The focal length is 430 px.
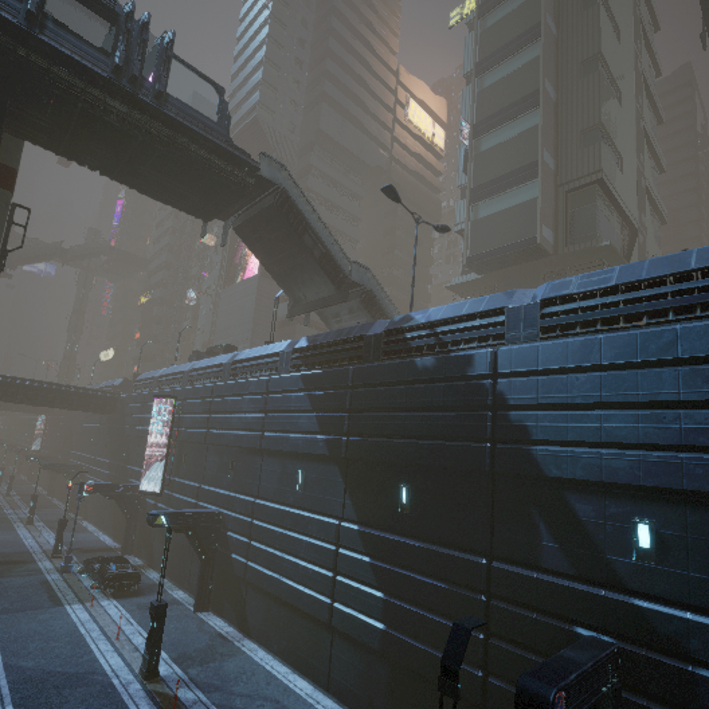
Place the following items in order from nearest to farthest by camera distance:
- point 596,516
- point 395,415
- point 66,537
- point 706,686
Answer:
point 706,686, point 596,516, point 395,415, point 66,537

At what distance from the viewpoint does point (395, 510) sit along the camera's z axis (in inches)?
563

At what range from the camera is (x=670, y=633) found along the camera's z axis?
8623 millimetres

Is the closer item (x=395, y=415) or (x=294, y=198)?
(x=395, y=415)

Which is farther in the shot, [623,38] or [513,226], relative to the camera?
[623,38]

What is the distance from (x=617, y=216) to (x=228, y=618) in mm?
39594

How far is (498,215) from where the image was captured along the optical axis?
34474 mm

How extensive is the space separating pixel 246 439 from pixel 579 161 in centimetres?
3137

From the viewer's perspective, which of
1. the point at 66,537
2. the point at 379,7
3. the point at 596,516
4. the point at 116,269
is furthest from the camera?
the point at 116,269

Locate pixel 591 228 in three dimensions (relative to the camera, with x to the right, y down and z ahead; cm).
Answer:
(1697, -890, 3247)

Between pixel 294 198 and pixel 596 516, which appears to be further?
pixel 294 198

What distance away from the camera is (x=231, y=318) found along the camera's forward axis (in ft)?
165

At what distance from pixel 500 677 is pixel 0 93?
81.9 feet

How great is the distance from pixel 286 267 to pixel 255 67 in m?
41.7

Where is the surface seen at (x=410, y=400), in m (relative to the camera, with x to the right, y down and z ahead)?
(1.87, 1.63, 14.69)

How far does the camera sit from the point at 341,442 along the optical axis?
16575 millimetres

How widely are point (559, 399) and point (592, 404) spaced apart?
0.78m

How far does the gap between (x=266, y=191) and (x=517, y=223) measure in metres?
19.9

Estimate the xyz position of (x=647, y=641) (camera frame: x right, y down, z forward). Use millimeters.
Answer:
(6073, 5976, 8822)

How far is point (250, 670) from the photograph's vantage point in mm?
15417

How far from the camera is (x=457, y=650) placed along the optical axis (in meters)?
7.11

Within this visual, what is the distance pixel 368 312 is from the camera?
1013 inches

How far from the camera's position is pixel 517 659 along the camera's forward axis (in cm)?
1040
